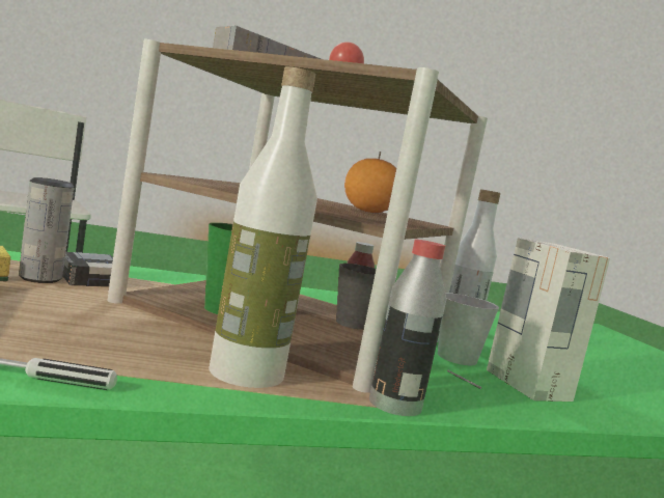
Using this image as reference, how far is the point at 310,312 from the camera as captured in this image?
0.82 metres

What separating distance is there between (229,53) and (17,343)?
376 mm

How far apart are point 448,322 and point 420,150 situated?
0.919 feet

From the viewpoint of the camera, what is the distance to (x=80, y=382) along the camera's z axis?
47.5 centimetres

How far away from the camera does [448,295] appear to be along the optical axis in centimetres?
79.3

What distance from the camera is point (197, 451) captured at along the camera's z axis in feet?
5.14

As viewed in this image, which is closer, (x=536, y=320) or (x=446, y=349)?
(x=536, y=320)

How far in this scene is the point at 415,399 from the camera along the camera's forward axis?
547 mm

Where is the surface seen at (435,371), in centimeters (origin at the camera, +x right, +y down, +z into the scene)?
(12.6, 15.0, 70.1)

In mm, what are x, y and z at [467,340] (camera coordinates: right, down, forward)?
(176, 119, 743)

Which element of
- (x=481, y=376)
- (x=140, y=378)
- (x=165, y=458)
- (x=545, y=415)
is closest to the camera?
(x=140, y=378)

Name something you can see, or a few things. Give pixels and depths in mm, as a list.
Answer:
- screwdriver (65, 372): 474 mm
- bottle (410, 333): 535 mm
- box (547, 319): 660 mm

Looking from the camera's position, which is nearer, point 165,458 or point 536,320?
point 536,320

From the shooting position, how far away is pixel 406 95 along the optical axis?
0.67m

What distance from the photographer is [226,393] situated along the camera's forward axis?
0.52m

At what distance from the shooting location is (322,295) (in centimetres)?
100.8

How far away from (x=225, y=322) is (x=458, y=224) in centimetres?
39.9

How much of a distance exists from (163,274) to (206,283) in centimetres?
23.3
